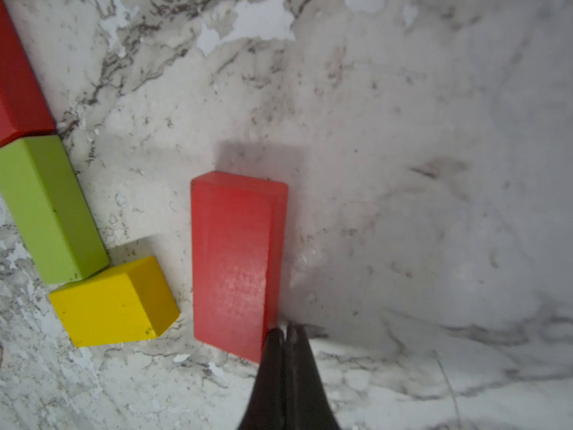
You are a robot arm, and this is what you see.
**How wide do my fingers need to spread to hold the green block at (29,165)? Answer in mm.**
approximately 33 mm

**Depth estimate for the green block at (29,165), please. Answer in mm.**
approximately 105 mm

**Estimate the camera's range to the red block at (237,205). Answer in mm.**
approximately 77 mm

